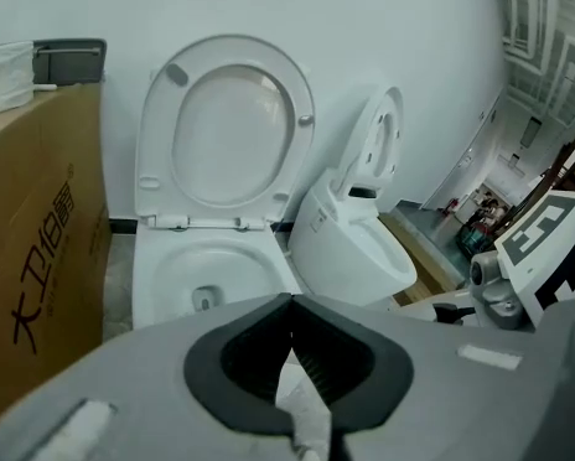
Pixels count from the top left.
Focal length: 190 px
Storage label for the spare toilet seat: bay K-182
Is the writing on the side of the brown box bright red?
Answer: No, the writing is black.
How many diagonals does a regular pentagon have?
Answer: A regular pentagon has five diagonals.
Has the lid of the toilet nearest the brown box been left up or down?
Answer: Its lid has been left up.
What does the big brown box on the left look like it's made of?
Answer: It looks like it's made of cardboard.
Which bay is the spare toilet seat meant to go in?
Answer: Bay K-182
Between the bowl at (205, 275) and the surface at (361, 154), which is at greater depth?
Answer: the surface at (361, 154)
